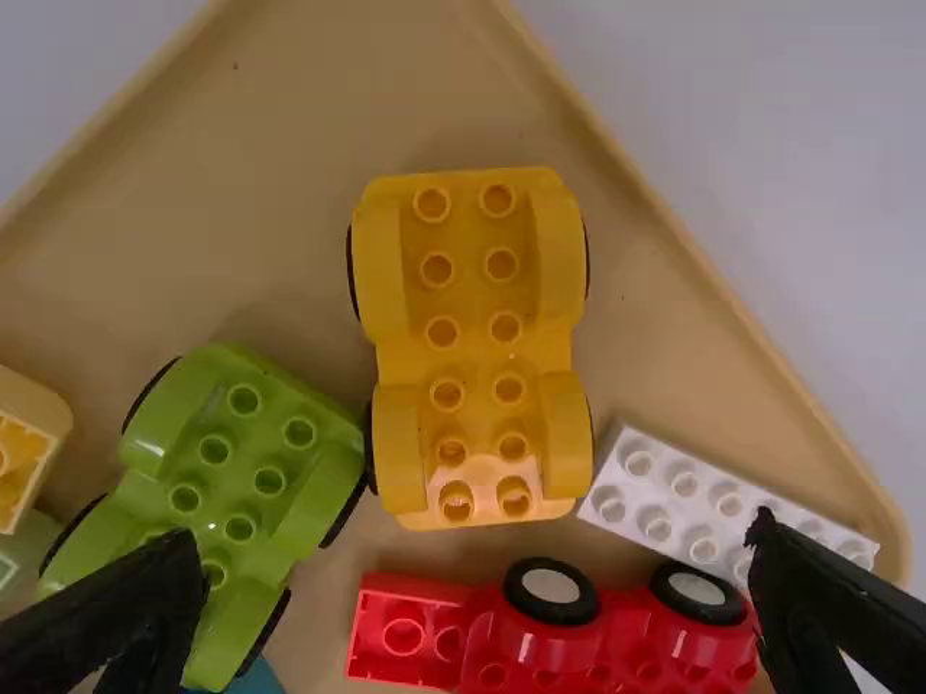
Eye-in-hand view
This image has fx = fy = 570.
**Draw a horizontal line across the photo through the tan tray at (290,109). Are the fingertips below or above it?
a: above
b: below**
b

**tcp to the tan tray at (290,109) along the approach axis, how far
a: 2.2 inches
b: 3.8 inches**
b

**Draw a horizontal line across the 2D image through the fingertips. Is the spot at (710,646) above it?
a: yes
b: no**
b

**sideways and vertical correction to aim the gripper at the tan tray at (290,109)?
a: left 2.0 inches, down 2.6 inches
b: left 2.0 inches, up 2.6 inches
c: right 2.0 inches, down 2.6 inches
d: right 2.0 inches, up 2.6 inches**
b

